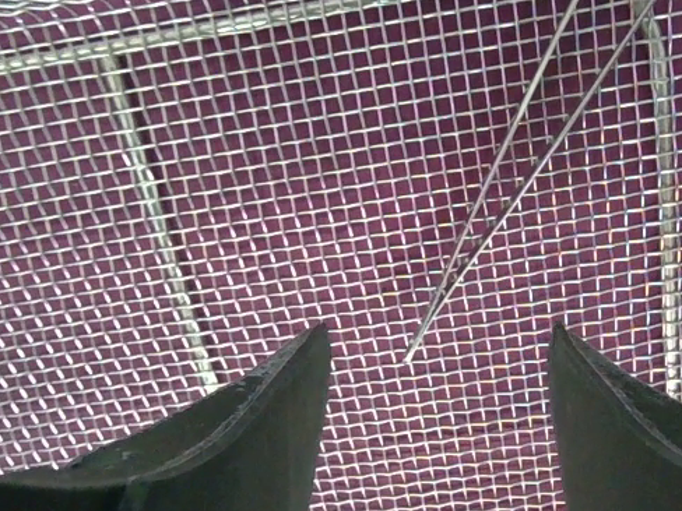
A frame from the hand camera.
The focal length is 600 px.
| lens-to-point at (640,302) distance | 7 in |
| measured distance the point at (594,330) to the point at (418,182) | 3 in |
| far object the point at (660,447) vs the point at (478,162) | the point at (478,162) |
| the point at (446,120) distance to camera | 7 in |
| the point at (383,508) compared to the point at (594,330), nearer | the point at (594,330) |
